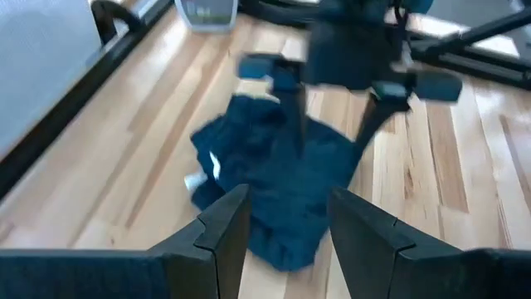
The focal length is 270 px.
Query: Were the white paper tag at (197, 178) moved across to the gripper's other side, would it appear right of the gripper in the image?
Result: Yes
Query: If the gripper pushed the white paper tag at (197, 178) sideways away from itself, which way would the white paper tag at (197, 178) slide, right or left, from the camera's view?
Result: Left
